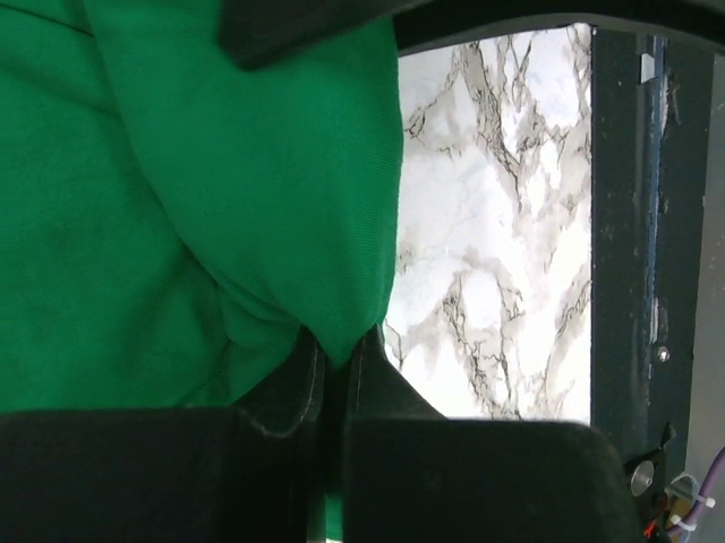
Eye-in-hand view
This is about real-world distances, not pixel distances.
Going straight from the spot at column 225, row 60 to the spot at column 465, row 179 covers 14 centimeters.
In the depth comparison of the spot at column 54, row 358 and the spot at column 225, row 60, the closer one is the spot at column 225, row 60.
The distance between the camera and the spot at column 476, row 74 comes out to 21 centimeters.
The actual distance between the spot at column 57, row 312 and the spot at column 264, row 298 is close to 7 centimeters.
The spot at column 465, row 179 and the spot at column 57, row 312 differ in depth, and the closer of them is the spot at column 57, row 312.
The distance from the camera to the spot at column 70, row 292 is 13 centimeters.
